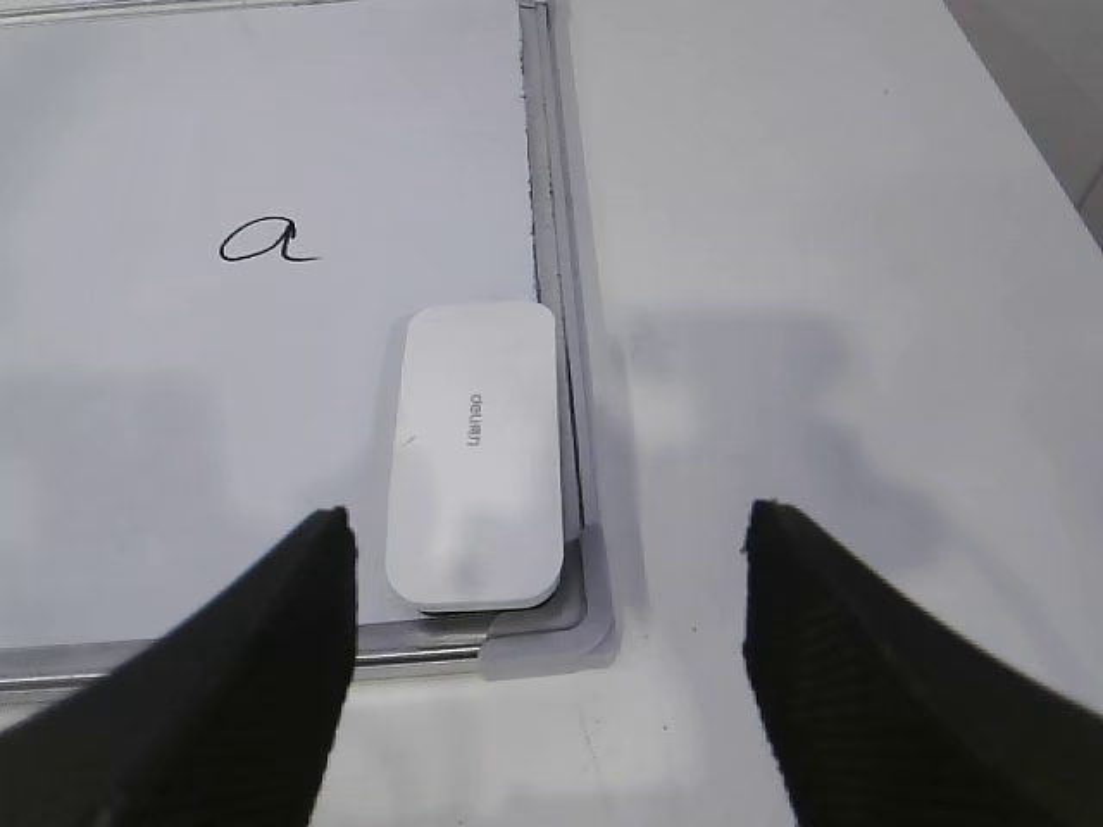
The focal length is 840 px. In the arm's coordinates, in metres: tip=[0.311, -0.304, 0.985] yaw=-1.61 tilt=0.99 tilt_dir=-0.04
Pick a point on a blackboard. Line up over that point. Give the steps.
Blackboard: pixel (207, 448)
Going straight down, the gripper lands at: (540, 766)
Error right in the picture ≈ -0.135 m
Error up in the picture ≈ 0.125 m
Picture right, in the arm's axes = (cos(yaw), sin(yaw)) = (cos(-1.61), sin(-1.61)) = (-0.039, -0.999)
Picture up, in the arm's axes = (-sin(yaw), cos(yaw)) = (0.999, -0.039)
Move = error right · picture right + error up · picture up = -0.135 · (-0.039, -0.999) + 0.125 · (0.999, -0.039) = (0.130, 0.130) m
New position = tip + move = (0.311, -0.304) + (0.130, 0.130) = (0.441, -0.174) m
Length of the move = √(0.130² + 0.130²) = 0.184 m
Lined up before moving (within 0.02 m)? 0.184 ≥ 0.02, so no
